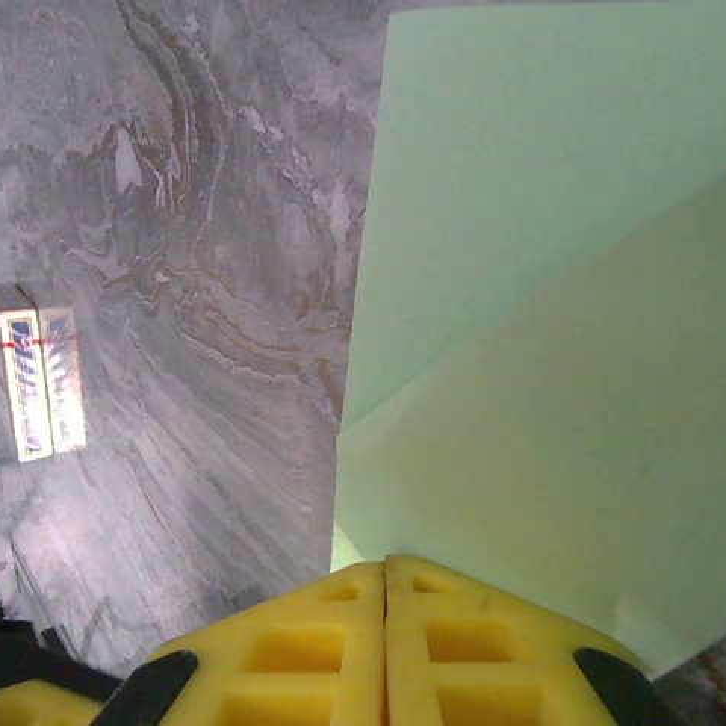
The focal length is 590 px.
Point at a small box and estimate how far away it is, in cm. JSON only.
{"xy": [9, 316], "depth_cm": 30.3}
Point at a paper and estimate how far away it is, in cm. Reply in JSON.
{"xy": [628, 452], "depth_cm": 6.2}
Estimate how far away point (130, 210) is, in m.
0.17
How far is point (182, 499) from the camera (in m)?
0.18
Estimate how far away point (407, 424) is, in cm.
8.8
